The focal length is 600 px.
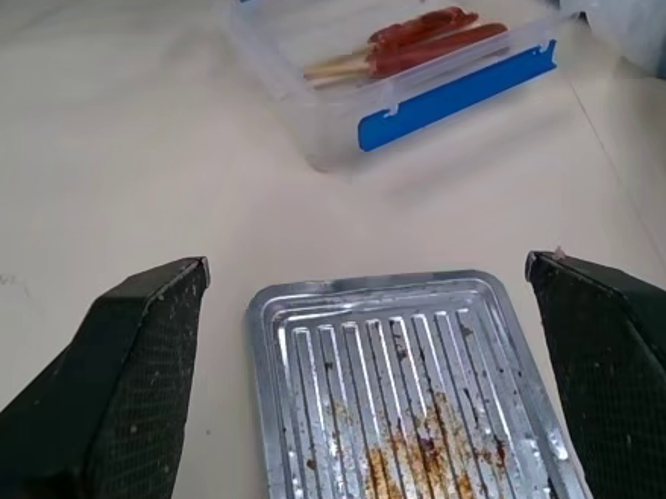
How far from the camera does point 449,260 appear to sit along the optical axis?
1.077 ft

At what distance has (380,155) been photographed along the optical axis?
0.362 m

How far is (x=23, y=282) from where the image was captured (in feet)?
0.979

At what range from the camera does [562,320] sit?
0.298 feet

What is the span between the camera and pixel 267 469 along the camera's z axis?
0.854ft

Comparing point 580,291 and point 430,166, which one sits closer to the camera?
point 580,291

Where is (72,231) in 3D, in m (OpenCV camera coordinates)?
(-0.137, -0.010, 0.315)

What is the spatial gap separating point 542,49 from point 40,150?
301 millimetres

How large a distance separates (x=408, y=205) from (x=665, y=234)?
153 millimetres

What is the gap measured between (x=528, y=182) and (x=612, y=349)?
0.304 m

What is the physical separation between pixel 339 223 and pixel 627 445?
268 millimetres

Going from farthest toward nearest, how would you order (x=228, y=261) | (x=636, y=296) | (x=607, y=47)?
1. (x=607, y=47)
2. (x=228, y=261)
3. (x=636, y=296)

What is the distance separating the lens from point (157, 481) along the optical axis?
7.5cm

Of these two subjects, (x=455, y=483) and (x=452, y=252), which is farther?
(x=452, y=252)

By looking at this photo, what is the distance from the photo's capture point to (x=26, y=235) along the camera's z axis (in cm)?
31.2

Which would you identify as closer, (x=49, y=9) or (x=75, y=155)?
(x=75, y=155)

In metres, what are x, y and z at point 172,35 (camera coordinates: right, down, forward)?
(-0.108, -0.144, 0.397)

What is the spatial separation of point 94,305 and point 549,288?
0.068m

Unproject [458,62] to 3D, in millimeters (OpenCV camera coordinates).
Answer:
(70, -103, 326)

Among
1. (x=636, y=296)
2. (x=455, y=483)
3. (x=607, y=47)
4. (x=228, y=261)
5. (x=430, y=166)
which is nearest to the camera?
(x=636, y=296)

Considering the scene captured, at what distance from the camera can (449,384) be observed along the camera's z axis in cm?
29.1

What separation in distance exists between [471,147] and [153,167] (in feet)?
0.628

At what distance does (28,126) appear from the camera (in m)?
0.348
